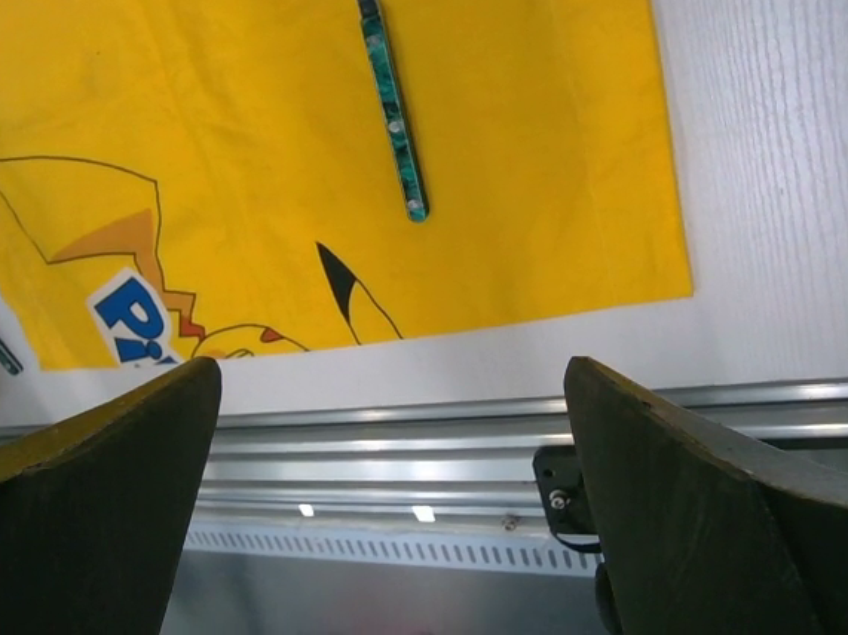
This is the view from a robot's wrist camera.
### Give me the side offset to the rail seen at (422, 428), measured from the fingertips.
Right: 1.7cm.

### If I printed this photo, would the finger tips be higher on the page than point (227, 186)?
No.

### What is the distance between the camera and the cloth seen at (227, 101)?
36.1cm.

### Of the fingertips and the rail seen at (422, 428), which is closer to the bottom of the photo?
The rail seen at (422, 428).

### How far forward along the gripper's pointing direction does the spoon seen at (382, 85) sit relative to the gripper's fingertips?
20.9cm.

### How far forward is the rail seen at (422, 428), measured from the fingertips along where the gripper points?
11.3cm.

